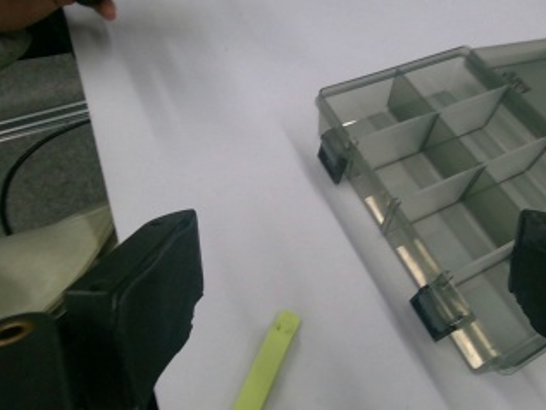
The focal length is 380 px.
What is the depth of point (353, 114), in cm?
28.5
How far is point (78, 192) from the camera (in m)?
0.946
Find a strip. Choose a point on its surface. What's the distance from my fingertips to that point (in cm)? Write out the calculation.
Where the fingertips would meet: at (351, 225), depth ≈ 11.2 cm
Strip: at (267, 362), depth ≈ 19.6 cm
Ahead = object depth − fingertip depth = 19.6 − 11.2 = 8.4 cm
Right of the fingertips ≈ -3.7 cm
Down from the fingertips ≈ 7.7 cm
Distance = √(ahead² + right² + down²) = √(8.4² + (-3.7)² + 7.7²) = 12.0 cm
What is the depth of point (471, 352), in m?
0.195
